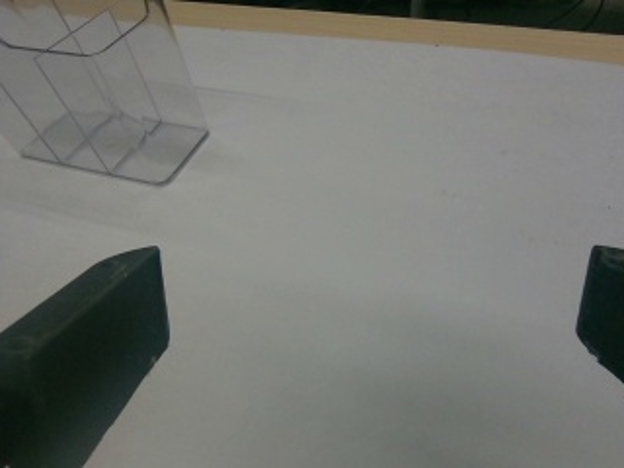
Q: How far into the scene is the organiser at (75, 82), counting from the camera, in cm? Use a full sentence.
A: Measured from the camera, the organiser at (75, 82) is 21.5 cm away.
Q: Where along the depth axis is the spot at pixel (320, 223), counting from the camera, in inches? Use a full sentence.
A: The camera sees the spot at pixel (320, 223) at a depth of 9.1 in.
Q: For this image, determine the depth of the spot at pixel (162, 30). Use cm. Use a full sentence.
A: The estimated depth of the spot at pixel (162, 30) from the camera is 23.1 cm.
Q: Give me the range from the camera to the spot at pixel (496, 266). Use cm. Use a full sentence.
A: The spot at pixel (496, 266) is at a depth of 20.2 cm.
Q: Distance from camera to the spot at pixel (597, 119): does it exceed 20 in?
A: no
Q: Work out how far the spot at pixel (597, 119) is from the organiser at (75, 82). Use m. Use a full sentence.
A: The distance of the spot at pixel (597, 119) from the organiser at (75, 82) is about 0.304 m.
